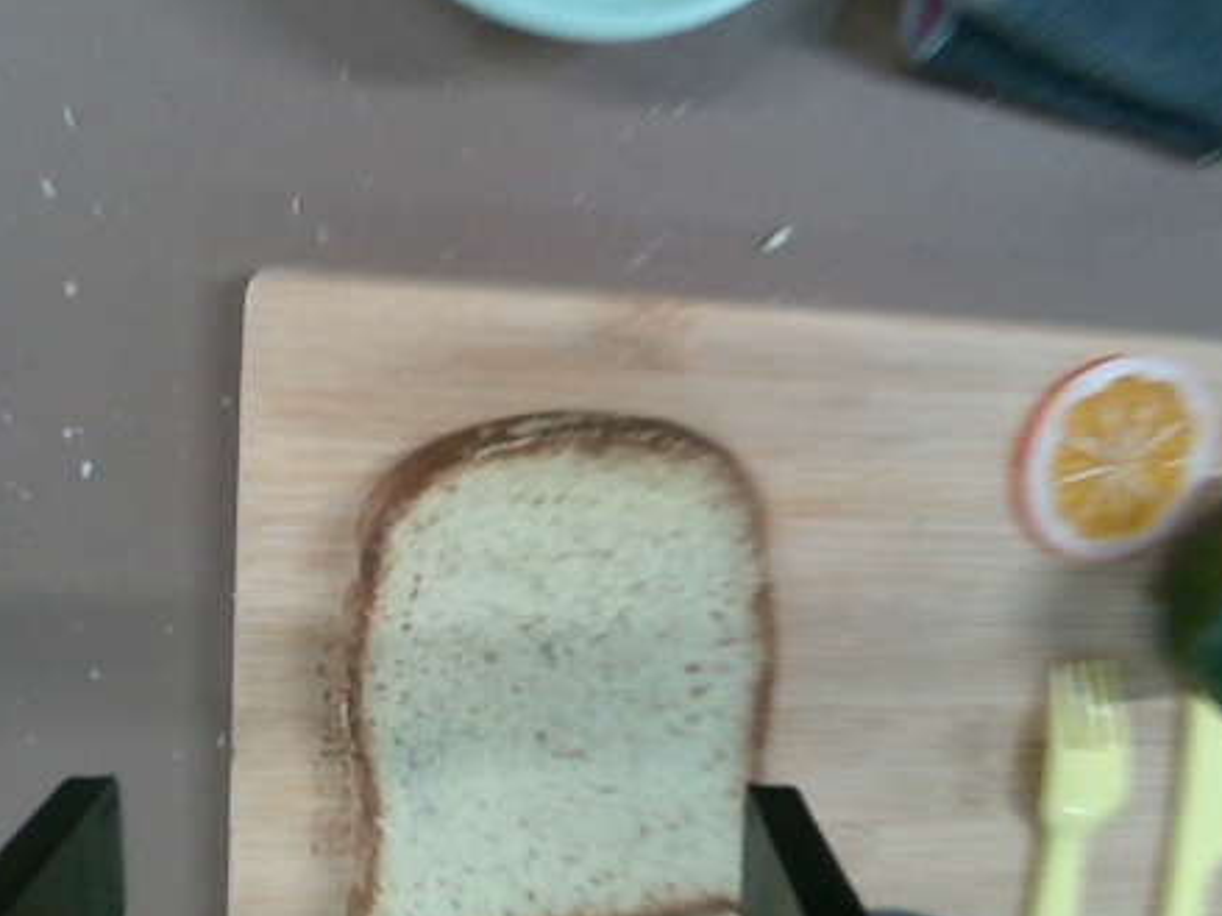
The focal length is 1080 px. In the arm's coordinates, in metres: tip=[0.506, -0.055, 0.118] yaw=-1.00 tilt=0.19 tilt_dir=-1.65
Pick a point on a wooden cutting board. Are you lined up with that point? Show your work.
Wooden cutting board: at (925, 622)
Where the gripper would land: (398, 559)
Gap right in the image ≈ 0.146 m
Gap up in the image ≈ -0.031 m
Image right, in the arm's axes = (cos(yaw), sin(yaw)) = (cos(-1.00), sin(-1.00)) = (0.540, -0.841)
Image up, in the arm's axes = (-sin(yaw), cos(yaw)) = (0.841, 0.540)
Move = gap right × image right + gap up × image up = 0.146 × (0.540, -0.841) + (-0.031) × (0.841, 0.540) = (0.053, -0.140) m
Target = tip + move = (0.506, -0.055) + (0.053, -0.140) = (0.559, -0.195) m
Length of the move = √(0.053² + (-0.140)²) = 0.150 m
Lined up (within 0.02 m)? 0.150 ≥ 0.02, so no
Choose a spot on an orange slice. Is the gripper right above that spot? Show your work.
Orange slice: at (1114, 455)
Where the gripper would land: (398, 559)
Gap right in the image ≈ 0.195 m
Gap up in the image ≈ 0.016 m
Image right, in the arm's axes = (cos(yaw), sin(yaw)) = (cos(-1.00), sin(-1.00)) = (0.540, -0.841)
Image up, in the arm's axes = (-sin(yaw), cos(yaw)) = (0.841, 0.540)
Move = gap right × image right + gap up × image up = 0.195 × (0.540, -0.841) + 0.016 × (0.841, 0.540) = (0.119, -0.155) m
Target = tip + move = (0.506, -0.055) + (0.119, -0.155) = (0.625, -0.210) m
Length of the move = √(0.119² + (-0.155)²) = 0.195 m
Lined up (within 0.02 m)? 0.195 ≥ 0.02, so no
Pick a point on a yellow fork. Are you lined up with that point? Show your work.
Yellow fork: at (1084, 789)
Where the gripper would land: (398, 559)
Gap right in the image ≈ 0.195 m
Gap up in the image ≈ -0.083 m
Image right, in the arm's axes = (cos(yaw), sin(yaw)) = (cos(-1.00), sin(-1.00)) = (0.540, -0.841)
Image up, in the arm's axes = (-sin(yaw), cos(yaw)) = (0.841, 0.540)
Move = gap right × image right + gap up × image up = 0.195 × (0.540, -0.841) + (-0.083) × (0.841, 0.540) = (0.035, -0.209) m
Target = tip + move = (0.506, -0.055) + (0.035, -0.209) = (0.541, -0.264) m
Length of the move = √(0.035² + (-0.209)²) = 0.212 m
Lined up (within 0.02 m)? 0.212 ≥ 0.02, so no
